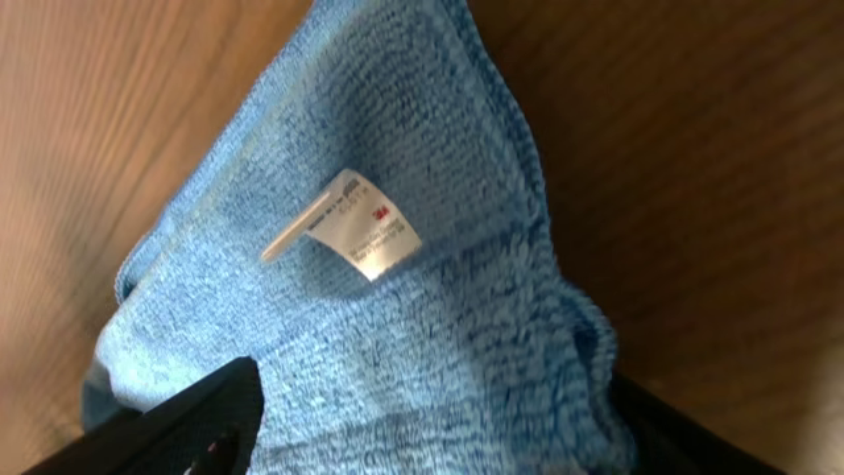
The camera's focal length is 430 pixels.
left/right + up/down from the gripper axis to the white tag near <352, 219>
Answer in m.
0.016 left, 0.030 up

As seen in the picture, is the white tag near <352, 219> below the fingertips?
no

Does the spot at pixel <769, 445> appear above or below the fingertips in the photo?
below

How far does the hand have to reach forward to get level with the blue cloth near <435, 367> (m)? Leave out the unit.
0.009

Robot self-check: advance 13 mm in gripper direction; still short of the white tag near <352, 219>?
yes

